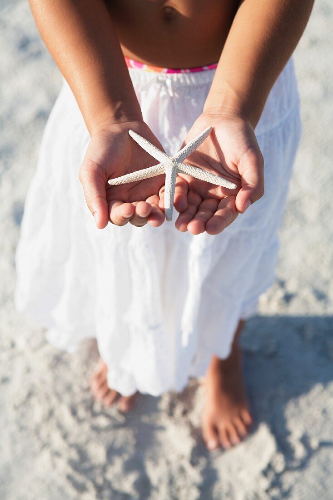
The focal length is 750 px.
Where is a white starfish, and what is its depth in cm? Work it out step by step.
Position in the image: (171, 168)
Endpoints: (109, 179), (235, 184)
Span in the image = √((235 - 109)² + (184 - 179)²) = 126 px
True span ≈ 12.5 cm
Depth = focal length × true span / span in the image = 750 × 12.5 / 126 = 74.4 cm
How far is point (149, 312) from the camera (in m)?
0.885
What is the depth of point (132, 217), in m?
0.702
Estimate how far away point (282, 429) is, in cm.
105.9
